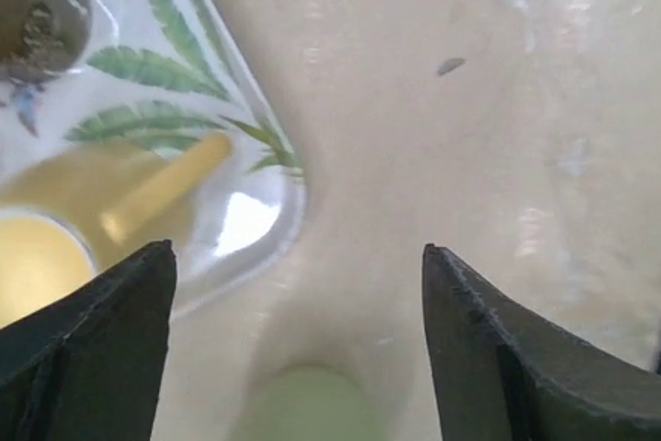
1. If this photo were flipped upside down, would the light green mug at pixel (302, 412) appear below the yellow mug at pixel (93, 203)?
No
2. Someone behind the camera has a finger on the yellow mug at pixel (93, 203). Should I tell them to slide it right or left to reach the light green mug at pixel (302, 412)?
Right
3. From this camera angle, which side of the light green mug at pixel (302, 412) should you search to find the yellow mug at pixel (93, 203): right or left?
Left
